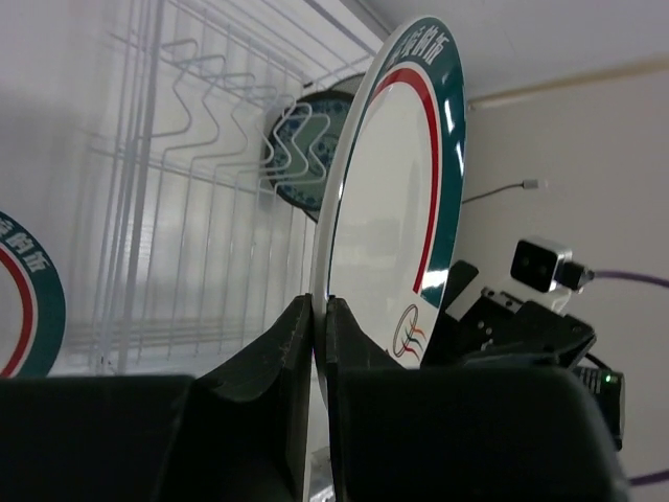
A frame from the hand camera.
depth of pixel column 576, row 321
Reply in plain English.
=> The picture puts pixel column 576, row 321 at a depth of 0.316m.
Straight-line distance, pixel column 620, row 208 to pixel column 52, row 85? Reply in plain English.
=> Pixel column 620, row 208 and pixel column 52, row 85 are 0.997m apart.
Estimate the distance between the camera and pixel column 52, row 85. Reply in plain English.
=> The camera sees pixel column 52, row 85 at a depth of 0.340m.
